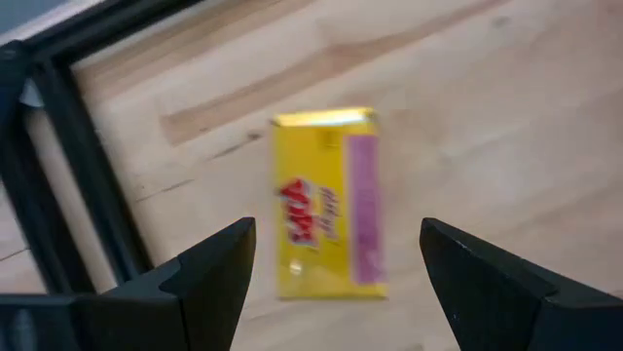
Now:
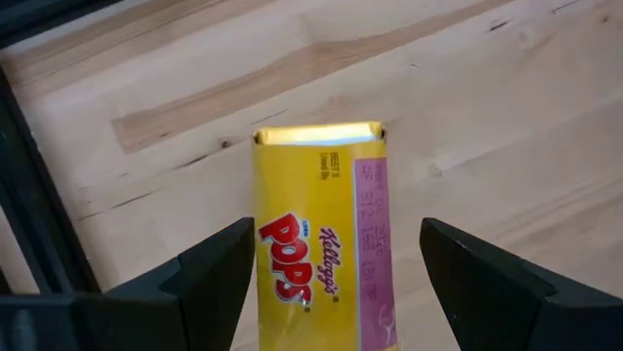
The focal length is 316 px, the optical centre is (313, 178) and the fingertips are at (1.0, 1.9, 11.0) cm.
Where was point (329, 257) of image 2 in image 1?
[329, 210]
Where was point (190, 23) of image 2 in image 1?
[226, 33]
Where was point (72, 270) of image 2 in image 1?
[130, 245]
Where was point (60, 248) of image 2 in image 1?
[121, 225]
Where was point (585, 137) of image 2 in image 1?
[586, 127]
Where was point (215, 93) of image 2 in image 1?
[246, 92]
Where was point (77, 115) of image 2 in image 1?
[133, 115]
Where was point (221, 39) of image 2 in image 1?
[251, 45]
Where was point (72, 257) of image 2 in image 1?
[131, 234]
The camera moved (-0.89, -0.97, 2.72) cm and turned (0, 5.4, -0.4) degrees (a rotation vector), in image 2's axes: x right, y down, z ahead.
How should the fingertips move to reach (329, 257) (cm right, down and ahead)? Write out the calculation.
Same point in image 1: (329, 210)
Lens distortion: small
Corrected for the turn = (329, 210) rotated by (0, -5.4, 0.4) degrees = (299, 210)
Shift in y = 210 - 257 = -47 px
Pixels from centre = 210 - 178 = 32 px
Depth = (focal length · move down - pixels from centre · move ahead) / shift = (316 · (-0.97) - 32 · 2.72) / (-47) = (-306.52 - 87.04) / (-47) = -393.56 / (-47) = 8.4 cm
Right of the camera = (x - centre x) · depth / focal length = (329 - 313) · 8.4 / 316 = 0.4 cm
Down from the camera = (y - centre y) · depth / focal length = (257 - 178) · 8.4 / 316 = 2.1 cm
Offset = (right, down, depth) - fingertips = (0.4, 2.1, 8.4) - (1.0, 1.9, 11.0) = (-0.6, 0.2, -2.6) cm
Between the fingers? yes
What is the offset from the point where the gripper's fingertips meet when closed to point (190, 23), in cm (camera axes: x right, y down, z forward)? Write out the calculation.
Same point in image 1: (226, 33)
Lens distortion: small
Corrected for the turn = (226, 33) rotated by (0, -5.4, 0.4) degrees = (194, 28)
Shift in y = 28 - 23 = 5 px, too small to triangulate
Depth ≈ 20.6 cm
Right of the camera = (x - centre x) · depth / focal length = (190 - 313) · 20.6 / 316 = -8.0 cm
Down from the camera = (y - centre y) · depth / focal length = (23 - 178) · 20.6 / 316 = -10.1 cm
Offset = (right, down, depth) - fingertips = (-8.0, -10.1, 20.6) - (1.0, 1.9, 11.0) = (-9.0, -12.0, 9.6) cm
Between the fingers? no
